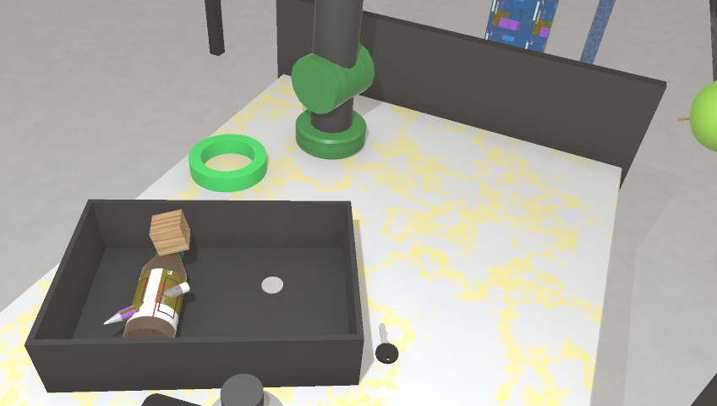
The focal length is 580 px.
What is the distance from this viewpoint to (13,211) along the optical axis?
1.833 metres

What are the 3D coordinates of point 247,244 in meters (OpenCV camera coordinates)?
(-0.137, 0.052, 0.719)

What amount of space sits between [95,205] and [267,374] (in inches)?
11.15

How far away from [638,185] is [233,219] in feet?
6.235

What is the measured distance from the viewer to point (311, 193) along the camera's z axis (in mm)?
818

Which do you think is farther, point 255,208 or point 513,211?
point 513,211

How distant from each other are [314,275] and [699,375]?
132.2 centimetres

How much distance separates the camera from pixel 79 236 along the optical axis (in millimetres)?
621

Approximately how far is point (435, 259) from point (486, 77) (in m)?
0.344

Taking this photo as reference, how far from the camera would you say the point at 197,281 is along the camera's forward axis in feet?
2.217

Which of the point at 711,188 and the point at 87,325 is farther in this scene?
the point at 711,188

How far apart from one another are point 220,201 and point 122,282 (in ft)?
0.471

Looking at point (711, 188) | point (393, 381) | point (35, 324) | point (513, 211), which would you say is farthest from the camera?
point (711, 188)

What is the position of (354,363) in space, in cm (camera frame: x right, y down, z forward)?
(-0.4, 15.5, 56.4)

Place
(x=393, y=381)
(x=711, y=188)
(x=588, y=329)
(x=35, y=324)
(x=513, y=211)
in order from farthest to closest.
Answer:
(x=711, y=188), (x=513, y=211), (x=588, y=329), (x=393, y=381), (x=35, y=324)

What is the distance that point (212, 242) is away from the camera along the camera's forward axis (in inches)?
28.04

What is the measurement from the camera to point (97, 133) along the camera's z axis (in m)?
2.190

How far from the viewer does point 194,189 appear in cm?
80.6

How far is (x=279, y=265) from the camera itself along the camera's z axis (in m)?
0.704

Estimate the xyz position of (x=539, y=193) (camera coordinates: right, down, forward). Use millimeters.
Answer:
(265, -14, 854)

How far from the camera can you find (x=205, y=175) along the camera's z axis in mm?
793

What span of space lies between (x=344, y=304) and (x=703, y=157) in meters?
2.212
